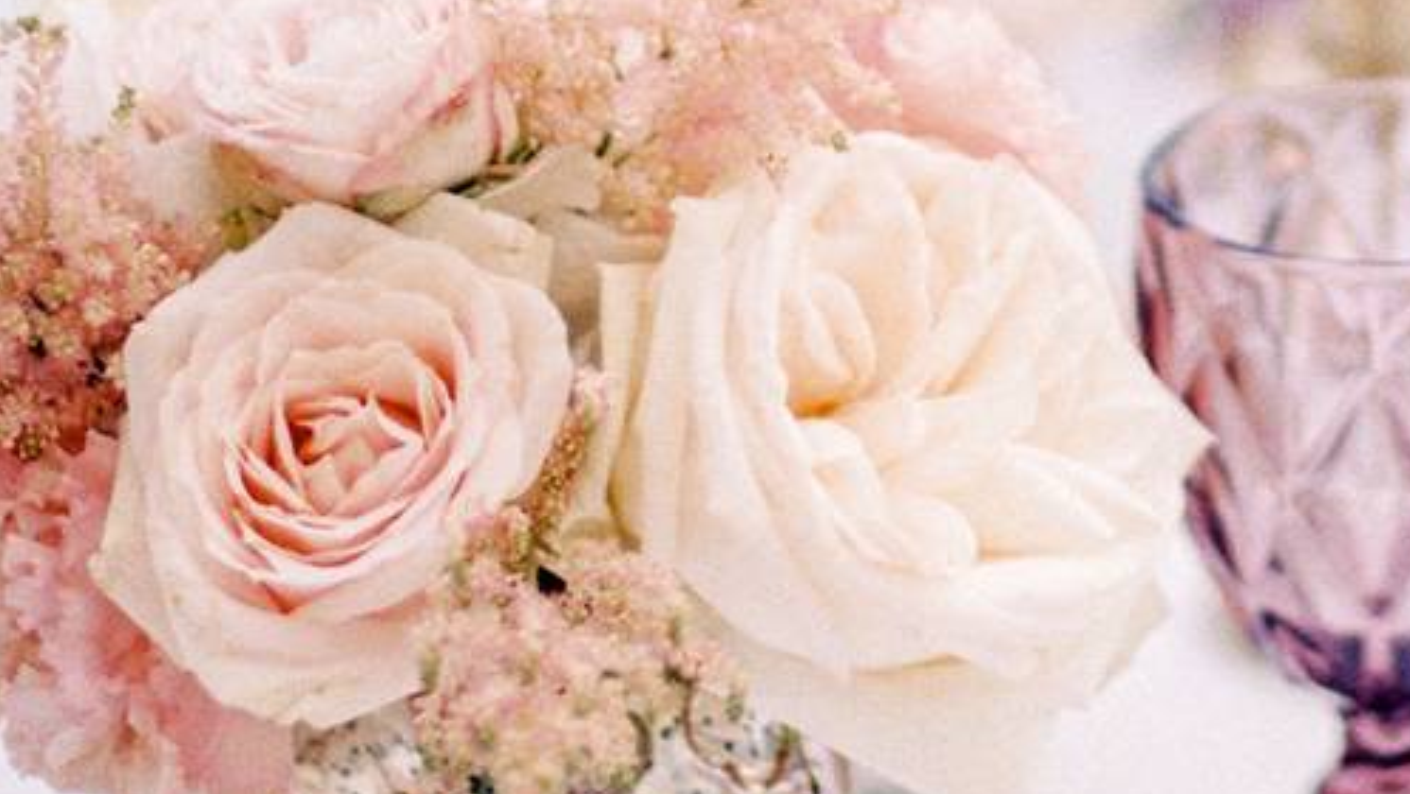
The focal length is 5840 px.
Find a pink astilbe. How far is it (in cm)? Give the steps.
Pixel: (761, 43)
Endpoints: (500, 26), (1034, 66)
Apparent size = √((1034 - 500)² + (66 - 26)²) = 535 px
True size ≈ 7.4 cm
Depth = focal length × true size / apparent size = 5840 × 7.4 / 535 = 80.8 cm
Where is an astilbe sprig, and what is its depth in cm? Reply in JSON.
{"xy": [557, 659], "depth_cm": 77.0}
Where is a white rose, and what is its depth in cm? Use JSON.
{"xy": [900, 452], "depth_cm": 80.1}
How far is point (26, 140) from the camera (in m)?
0.788
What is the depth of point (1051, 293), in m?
0.811
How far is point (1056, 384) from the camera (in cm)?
81.1
